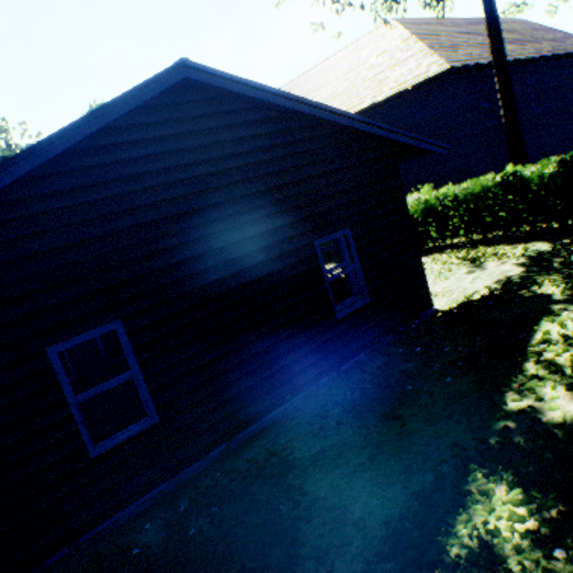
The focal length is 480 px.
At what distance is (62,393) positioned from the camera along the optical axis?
6160mm

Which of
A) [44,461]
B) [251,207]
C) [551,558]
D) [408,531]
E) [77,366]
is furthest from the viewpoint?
[77,366]

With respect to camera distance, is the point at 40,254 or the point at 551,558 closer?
the point at 551,558

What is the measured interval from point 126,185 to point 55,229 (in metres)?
1.20

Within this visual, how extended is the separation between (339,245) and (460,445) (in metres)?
15.1

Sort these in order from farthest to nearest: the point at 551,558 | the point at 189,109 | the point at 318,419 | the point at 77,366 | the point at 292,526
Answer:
the point at 77,366 > the point at 189,109 > the point at 318,419 > the point at 292,526 > the point at 551,558

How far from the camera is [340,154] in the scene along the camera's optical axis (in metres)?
9.80

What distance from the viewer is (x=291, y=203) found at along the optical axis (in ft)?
29.1

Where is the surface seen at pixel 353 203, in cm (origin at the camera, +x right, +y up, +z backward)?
(134, 168, -993)

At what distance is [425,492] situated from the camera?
179 inches

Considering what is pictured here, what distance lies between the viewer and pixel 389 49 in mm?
24305

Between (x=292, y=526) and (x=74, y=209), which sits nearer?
(x=292, y=526)

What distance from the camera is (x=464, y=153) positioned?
20.4 m

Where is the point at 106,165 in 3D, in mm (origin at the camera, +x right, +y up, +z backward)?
(-2520, 1681, -6754)

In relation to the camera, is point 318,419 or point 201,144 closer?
point 318,419

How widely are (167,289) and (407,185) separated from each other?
17885 mm

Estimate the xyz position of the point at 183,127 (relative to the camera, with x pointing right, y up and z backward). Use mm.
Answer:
(-1609, 2460, -7574)

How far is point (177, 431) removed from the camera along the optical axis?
713 centimetres

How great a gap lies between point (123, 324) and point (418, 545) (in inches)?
184

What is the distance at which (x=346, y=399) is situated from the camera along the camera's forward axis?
283 inches

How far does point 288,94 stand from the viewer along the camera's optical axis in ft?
26.9

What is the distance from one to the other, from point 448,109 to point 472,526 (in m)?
19.4

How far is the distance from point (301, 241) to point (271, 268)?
2.95 feet
